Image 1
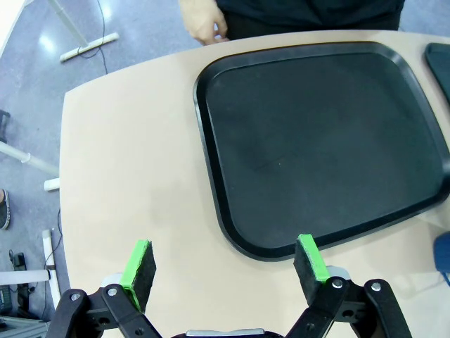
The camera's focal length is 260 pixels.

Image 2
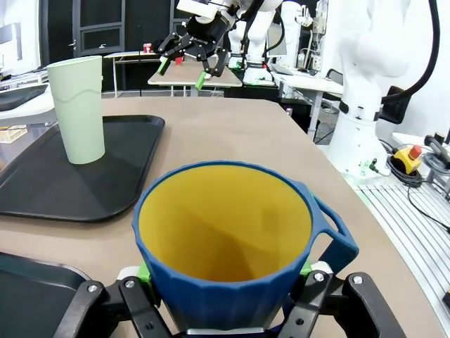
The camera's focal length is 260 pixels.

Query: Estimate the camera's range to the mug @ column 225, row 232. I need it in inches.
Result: The camera is 5.6 inches from the mug @ column 225, row 232.
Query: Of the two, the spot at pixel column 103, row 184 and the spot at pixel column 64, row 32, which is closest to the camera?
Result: Going with the spot at pixel column 103, row 184.
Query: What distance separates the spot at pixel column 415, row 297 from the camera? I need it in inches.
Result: Around 7.1 inches.
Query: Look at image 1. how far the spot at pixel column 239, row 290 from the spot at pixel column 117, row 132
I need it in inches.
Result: Just about 10.0 inches.
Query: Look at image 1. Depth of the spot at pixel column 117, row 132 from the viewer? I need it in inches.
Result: Somewhere near 12.7 inches.
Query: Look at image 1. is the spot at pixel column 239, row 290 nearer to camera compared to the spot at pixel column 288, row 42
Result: yep
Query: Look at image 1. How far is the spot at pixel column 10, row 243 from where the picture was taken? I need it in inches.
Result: Somewhere near 46.7 inches.
